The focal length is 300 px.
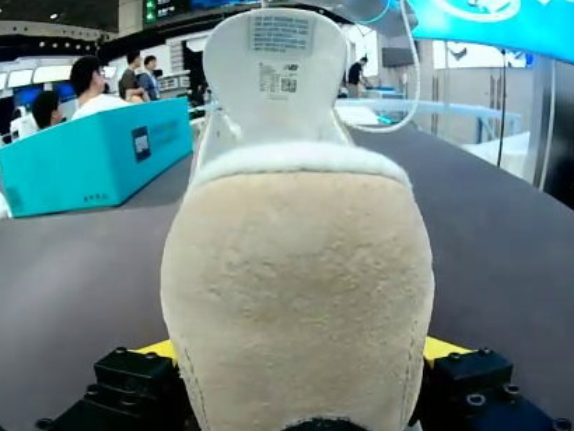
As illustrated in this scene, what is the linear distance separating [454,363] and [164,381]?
8.3 centimetres

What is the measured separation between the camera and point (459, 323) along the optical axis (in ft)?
0.492

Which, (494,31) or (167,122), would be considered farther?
(494,31)

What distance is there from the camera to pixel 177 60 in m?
5.995

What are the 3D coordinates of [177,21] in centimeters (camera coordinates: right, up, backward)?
(-267.6, 459.5, -559.2)

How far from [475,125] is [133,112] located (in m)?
3.175

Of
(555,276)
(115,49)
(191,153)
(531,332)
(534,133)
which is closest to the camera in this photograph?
(531,332)

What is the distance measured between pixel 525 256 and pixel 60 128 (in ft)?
1.921

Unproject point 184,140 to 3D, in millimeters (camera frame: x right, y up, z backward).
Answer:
(-241, 175, -648)

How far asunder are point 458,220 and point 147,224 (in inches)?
13.57

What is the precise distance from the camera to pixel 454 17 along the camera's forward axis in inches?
43.48

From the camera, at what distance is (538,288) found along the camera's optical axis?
0.160 metres

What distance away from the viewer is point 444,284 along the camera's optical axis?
0.186m

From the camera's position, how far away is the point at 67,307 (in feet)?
0.602

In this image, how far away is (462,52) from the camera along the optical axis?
321.0cm

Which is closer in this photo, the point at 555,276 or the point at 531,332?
the point at 531,332

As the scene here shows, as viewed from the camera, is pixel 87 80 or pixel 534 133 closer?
pixel 87 80

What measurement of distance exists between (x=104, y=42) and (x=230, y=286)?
8.602 meters

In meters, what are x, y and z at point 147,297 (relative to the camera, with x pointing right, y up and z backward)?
(-0.105, -0.060, -0.198)

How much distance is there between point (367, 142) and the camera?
26.03 inches

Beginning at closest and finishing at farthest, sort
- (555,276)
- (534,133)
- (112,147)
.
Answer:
(555,276) < (112,147) < (534,133)

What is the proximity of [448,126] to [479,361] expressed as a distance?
4.251 metres

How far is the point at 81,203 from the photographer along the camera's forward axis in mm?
382
